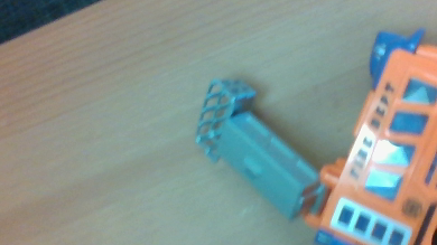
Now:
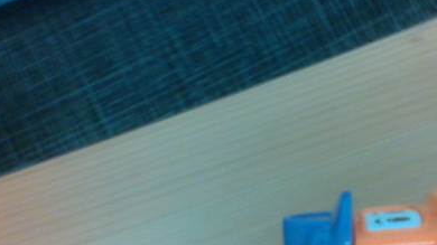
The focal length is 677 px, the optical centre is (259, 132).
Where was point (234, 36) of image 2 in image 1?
out of view
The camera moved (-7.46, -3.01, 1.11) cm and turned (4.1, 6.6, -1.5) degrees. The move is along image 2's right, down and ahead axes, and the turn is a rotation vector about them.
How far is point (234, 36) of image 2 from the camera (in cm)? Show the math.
In image 1: out of view, so can't triangulate
Depth by eye ≈ 78.7 cm
